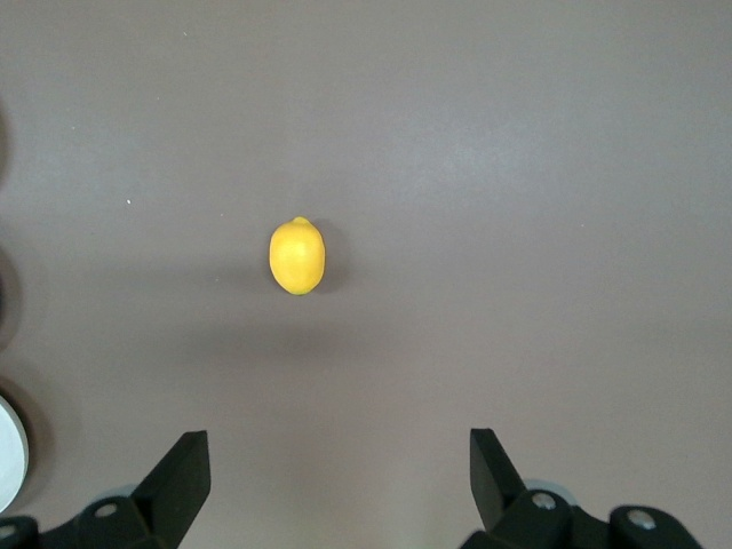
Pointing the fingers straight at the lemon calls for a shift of 0.068 metres to the left and 0.055 metres up.
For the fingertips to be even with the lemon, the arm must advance 0.340 metres.
